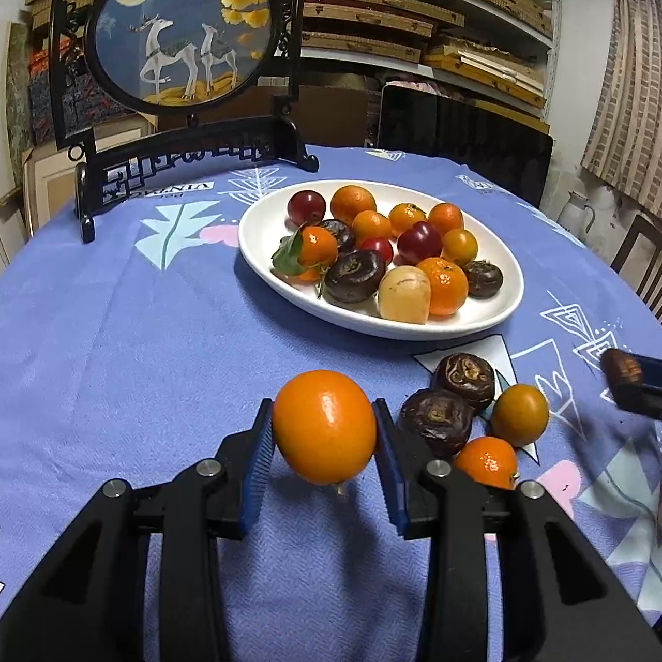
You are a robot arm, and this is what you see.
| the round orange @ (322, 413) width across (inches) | 1.4 |
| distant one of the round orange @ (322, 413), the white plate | white plate |
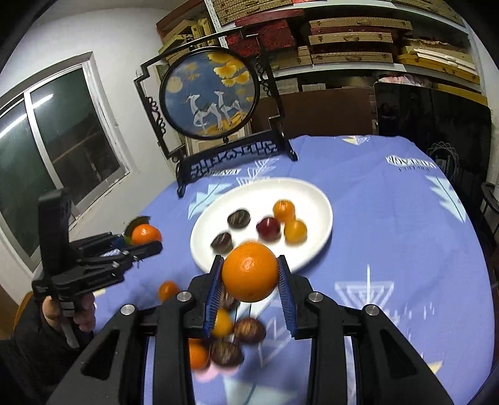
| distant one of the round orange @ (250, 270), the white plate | white plate |
